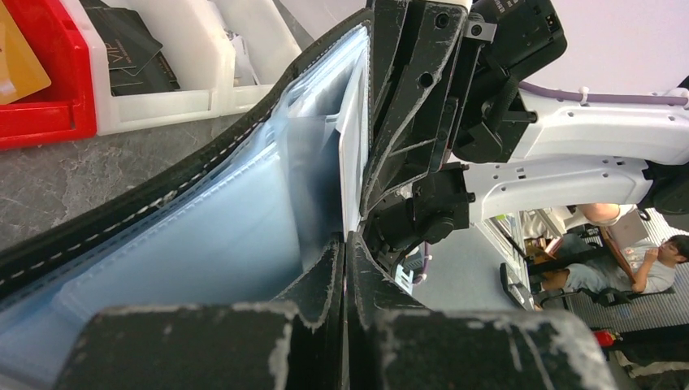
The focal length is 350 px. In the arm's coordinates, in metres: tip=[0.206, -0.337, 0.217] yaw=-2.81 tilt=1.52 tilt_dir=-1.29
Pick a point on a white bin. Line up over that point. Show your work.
White bin: at (183, 23)
Spot straight below the gripper: (167, 335)
Gap right in the image: about -0.085 m (measured in the arm's xy plane; from this camera angle, the point appears right of the landing spot)
Gap up in the image: about 0.265 m
Image right, in the arm's axes = (cos(yaw), sin(yaw)) = (cos(-2.81), sin(-2.81)) = (-0.946, -0.326)
Image up, in the arm's axes = (-sin(yaw), cos(yaw)) = (0.326, -0.946)
Move = gap right * image right + gap up * image up = -0.085 * (-0.946, -0.326) + 0.265 * (0.326, -0.946) = (0.167, -0.223) m
New position = tip + move = (0.206, -0.337) + (0.167, -0.223) = (0.373, -0.560) m
Distance to move = sqrt(0.167^2 + (-0.223)^2) = 0.279 m
Lined up before the move (within 0.02 m)? 0.279 >= 0.02, so no
